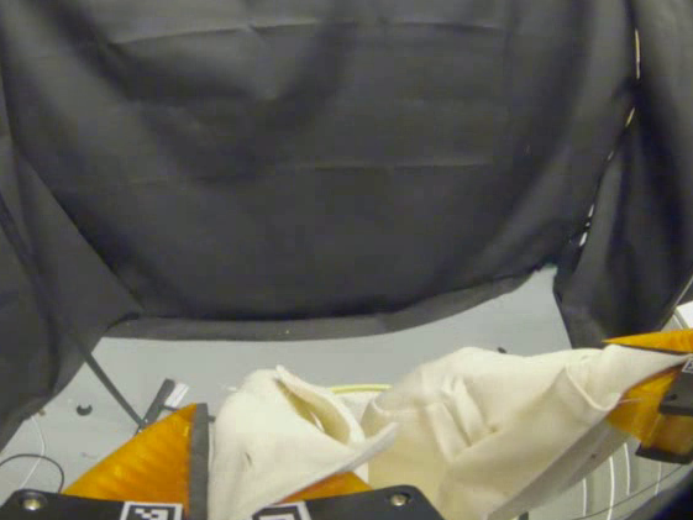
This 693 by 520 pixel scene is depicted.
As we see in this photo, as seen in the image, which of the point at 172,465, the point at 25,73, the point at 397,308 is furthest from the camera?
the point at 397,308

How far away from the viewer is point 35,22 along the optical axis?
48.7 centimetres

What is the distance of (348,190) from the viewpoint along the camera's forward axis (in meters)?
0.798

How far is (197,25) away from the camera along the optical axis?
1.878ft

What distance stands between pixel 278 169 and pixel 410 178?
271 millimetres

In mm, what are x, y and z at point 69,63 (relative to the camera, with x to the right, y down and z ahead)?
(-544, -461, 567)

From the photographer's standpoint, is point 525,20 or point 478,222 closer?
point 525,20

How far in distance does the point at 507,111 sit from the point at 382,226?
0.386 m

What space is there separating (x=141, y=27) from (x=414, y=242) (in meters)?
0.773

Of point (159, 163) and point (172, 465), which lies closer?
point (172, 465)

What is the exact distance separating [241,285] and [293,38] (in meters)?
0.647

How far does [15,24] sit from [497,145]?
108.6cm

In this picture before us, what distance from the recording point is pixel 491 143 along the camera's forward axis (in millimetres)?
758

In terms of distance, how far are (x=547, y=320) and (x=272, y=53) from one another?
0.975 meters

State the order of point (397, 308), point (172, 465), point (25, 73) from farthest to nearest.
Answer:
point (397, 308) → point (25, 73) → point (172, 465)

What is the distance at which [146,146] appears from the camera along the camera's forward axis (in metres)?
0.705

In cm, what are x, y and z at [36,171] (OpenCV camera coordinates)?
(-73.2, -23.2, 70.9)

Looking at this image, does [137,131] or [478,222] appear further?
[478,222]

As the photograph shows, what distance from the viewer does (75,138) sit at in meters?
0.674

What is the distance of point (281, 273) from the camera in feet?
3.018

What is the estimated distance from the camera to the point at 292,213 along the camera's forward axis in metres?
0.823

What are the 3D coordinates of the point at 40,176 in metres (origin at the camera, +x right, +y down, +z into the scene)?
(-0.730, -0.220, 0.723)

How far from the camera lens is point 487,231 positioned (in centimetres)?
90.8
